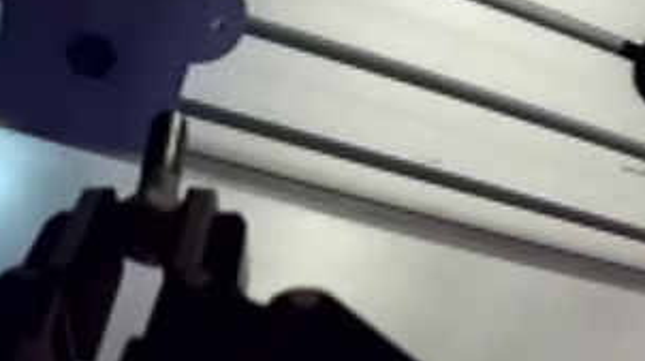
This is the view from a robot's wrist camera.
depth of the point at (193, 157): 406 millimeters.
the point at (255, 165) camera distance: 412 millimeters.
3D distance between the point at (193, 157) and the point at (193, 26): 124 millimeters.
estimated depth of the point at (124, 1): 284 millimeters.
farther object (the point at (75, 114) | the point at (515, 146)): The point at (515, 146).
the point at (573, 193) z distance from camera: 433 millimeters.
